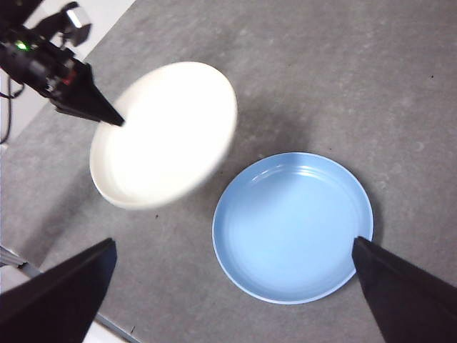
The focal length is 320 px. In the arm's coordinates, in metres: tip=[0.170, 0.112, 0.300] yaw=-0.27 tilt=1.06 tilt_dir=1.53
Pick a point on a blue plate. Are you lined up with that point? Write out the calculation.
Blue plate: at (290, 214)
Where the gripper would land, going straight down: below the image
Error right in the image ≈ -0.026 m
Error up in the image ≈ 0.157 m
Image right, in the arm's axes = (cos(yaw), sin(yaw)) = (cos(-0.27), sin(-0.27)) = (0.964, -0.267)
Image up, in the arm's axes = (-sin(yaw), cos(yaw)) = (0.267, 0.964)
Move = error right × image right + error up × image up = -0.026 × (0.964, -0.267) + 0.157 × (0.267, 0.964) = (0.017, 0.158) m
New position = tip + move = (0.170, 0.112) + (0.017, 0.158) = (0.187, 0.270) m
Distance to move = √(0.017² + 0.158²) = 0.159 m
Lined up (within 0.02 m)? 0.159 ≥ 0.02, so no
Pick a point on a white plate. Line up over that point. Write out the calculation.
White plate: at (178, 111)
Where the gripper would land, going straight down: below the image
Error right in the image ≈ -0.128 m
Error up in the image ≈ 0.257 m
Image right, in the arm's axes = (cos(yaw), sin(yaw)) = (cos(-0.27), sin(-0.27)) = (0.964, -0.267)
Image up, in the arm's axes = (-sin(yaw), cos(yaw)) = (0.267, 0.964)
Move = error right × image right + error up × image up = -0.128 × (0.964, -0.267) + 0.257 × (0.267, 0.964) = (-0.055, 0.282) m
New position = tip + move = (0.170, 0.112) + (-0.055, 0.282) = (0.115, 0.394) m
Distance to move = √((-0.055)² + 0.282²) = 0.287 m
Lined up already (within 0.02 m)? 0.287 ≥ 0.02, so no
